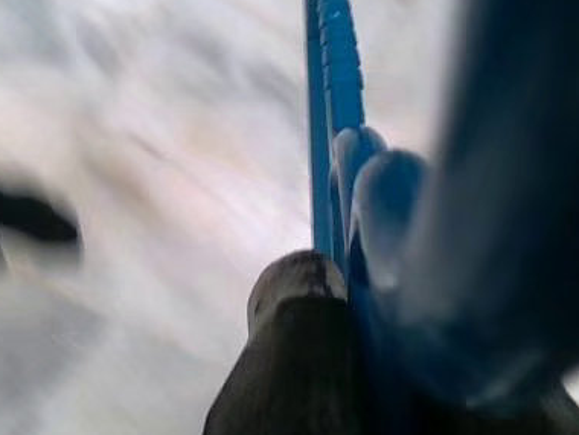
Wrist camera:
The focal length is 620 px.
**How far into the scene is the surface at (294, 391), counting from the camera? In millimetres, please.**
Approximately 62mm.

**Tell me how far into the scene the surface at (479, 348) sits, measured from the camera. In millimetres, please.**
Approximately 76mm.

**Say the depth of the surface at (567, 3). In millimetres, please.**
91mm.

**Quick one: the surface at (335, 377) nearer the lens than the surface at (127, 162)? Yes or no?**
Yes.

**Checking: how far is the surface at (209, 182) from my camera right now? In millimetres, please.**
Its depth is about 754mm.

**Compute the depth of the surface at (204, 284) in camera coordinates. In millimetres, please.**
Maybe 717mm.

